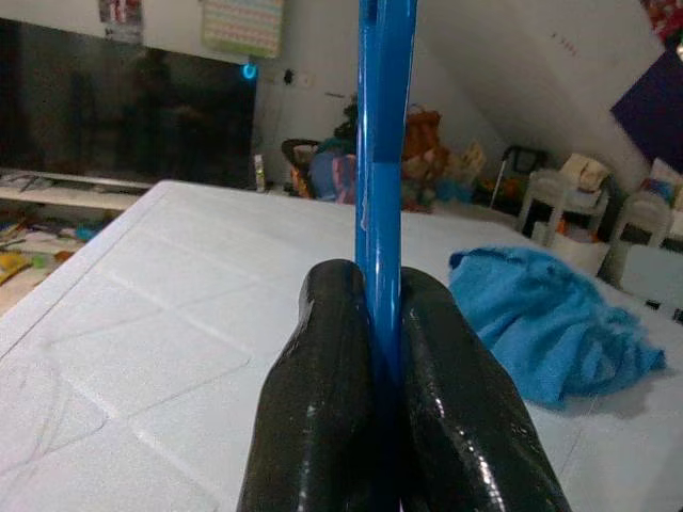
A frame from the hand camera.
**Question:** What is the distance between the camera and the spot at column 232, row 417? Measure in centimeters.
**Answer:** 29 cm

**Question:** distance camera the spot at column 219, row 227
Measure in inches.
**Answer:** 26 in

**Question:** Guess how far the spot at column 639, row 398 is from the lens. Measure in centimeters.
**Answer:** 40 cm

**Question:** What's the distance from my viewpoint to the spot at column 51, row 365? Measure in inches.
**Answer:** 12 in

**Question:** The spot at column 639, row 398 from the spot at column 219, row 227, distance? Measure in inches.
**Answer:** 22 in

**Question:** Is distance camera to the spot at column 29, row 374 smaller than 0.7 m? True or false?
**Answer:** True

